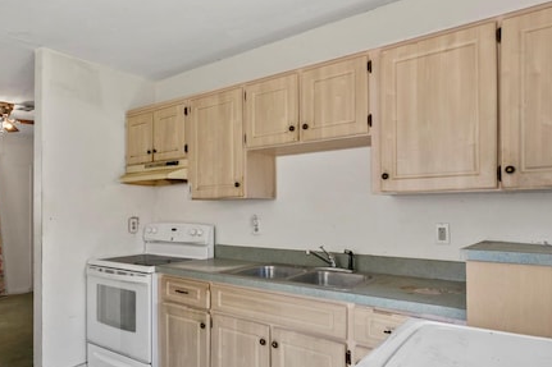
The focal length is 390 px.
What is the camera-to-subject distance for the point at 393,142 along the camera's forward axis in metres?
2.09

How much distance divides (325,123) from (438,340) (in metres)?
1.36

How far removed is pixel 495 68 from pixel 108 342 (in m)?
2.93

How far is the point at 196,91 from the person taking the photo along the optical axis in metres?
3.43

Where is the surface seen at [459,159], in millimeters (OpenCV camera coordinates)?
(833, -108, 1933)

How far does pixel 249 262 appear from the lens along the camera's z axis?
114 inches

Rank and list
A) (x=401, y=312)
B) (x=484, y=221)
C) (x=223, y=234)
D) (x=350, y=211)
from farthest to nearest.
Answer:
(x=223, y=234) > (x=350, y=211) > (x=484, y=221) > (x=401, y=312)

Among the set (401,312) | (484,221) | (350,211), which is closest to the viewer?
(401,312)

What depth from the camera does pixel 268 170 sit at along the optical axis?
286 cm

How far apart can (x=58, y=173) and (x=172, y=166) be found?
0.87 meters

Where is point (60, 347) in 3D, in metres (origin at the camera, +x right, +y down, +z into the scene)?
(-1.63, 1.24, 2.79)

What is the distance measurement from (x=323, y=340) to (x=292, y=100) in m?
1.38

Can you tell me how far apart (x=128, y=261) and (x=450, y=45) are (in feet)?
8.44

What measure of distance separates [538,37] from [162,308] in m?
2.51

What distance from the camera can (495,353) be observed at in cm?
117

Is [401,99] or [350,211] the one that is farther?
[350,211]

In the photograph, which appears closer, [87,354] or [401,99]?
[401,99]

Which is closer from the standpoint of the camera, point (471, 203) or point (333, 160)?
point (471, 203)

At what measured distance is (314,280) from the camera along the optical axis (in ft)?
8.47

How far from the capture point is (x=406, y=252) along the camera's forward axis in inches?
93.0

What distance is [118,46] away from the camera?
114 inches

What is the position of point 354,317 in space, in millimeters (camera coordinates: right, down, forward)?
(361, 638, 1894)

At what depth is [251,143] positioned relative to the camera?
261 centimetres
